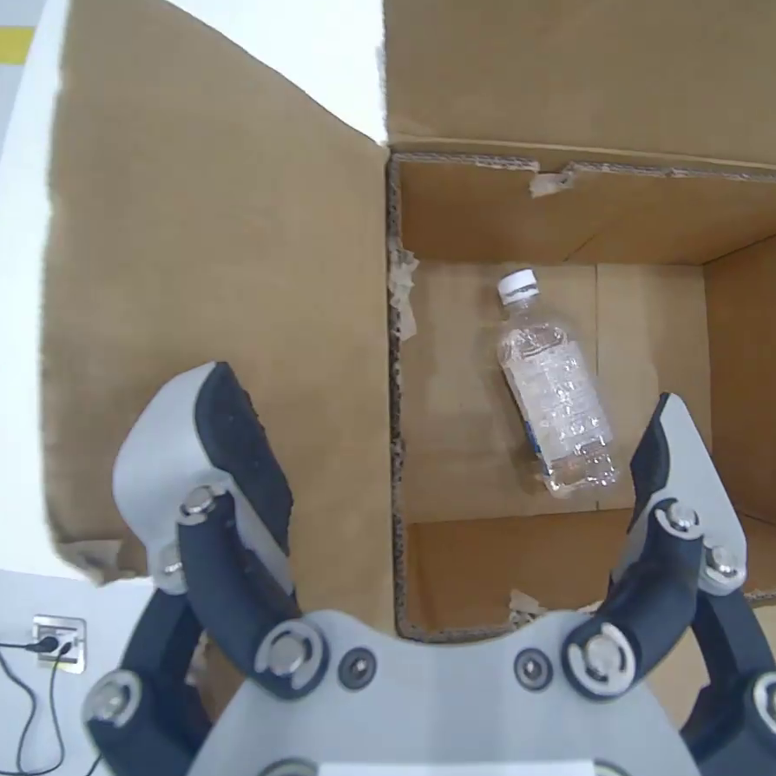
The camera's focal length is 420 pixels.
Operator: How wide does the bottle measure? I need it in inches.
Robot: 2.7 inches
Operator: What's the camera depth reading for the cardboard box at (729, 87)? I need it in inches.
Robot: 7.2 inches
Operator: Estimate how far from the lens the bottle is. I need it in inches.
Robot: 13.0 inches
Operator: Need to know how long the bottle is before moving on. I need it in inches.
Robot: 7.4 inches
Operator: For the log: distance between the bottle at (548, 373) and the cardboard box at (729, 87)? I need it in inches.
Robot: 8.0 inches
